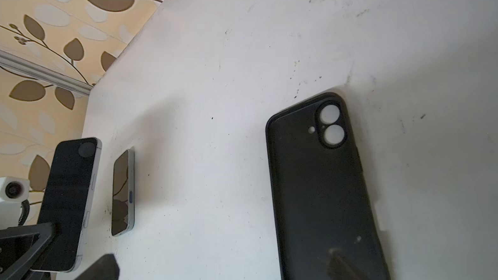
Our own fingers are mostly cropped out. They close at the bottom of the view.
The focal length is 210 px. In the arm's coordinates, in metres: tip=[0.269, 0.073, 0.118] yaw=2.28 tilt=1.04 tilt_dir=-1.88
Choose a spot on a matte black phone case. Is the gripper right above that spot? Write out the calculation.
Matte black phone case: pixel (323, 214)
Spot straight below the gripper: (309, 250)
Error right in the image: about 0.015 m
Error up in the image: about 0.025 m
Image right, in the arm's axes = (cos(yaw), sin(yaw)) = (cos(2.28), sin(2.28)) = (-0.651, 0.759)
Image up, in the arm's axes = (-sin(yaw), cos(yaw)) = (-0.759, -0.651)
Move = error right * image right + error up * image up = 0.015 * (-0.651, 0.759) + 0.025 * (-0.759, -0.651) = (-0.029, -0.005) m
Goal = tip + move = (0.269, 0.073) + (-0.029, -0.005) = (0.240, 0.068) m
Distance to move = sqrt((-0.029)^2 + (-0.005)^2) = 0.029 m
Lined up (within 0.02 m)? 0.029 >= 0.02, so no
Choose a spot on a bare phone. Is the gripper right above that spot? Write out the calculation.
Bare phone: pixel (70, 188)
Spot straight below the gripper: (309, 250)
Error right in the image: about -0.239 m
Error up in the image: about 0.061 m
Image right, in the arm's axes = (cos(yaw), sin(yaw)) = (cos(2.28), sin(2.28)) = (-0.651, 0.759)
Image up, in the arm's axes = (-sin(yaw), cos(yaw)) = (-0.759, -0.651)
Move = error right * image right + error up * image up = -0.239 * (-0.651, 0.759) + 0.061 * (-0.759, -0.651) = (0.109, -0.221) m
Goal = tip + move = (0.269, 0.073) + (0.109, -0.221) = (0.378, -0.148) m
Distance to move = sqrt(0.109^2 + (-0.221)^2) = 0.246 m
Lined up (within 0.02 m)? 0.246 >= 0.02, so no
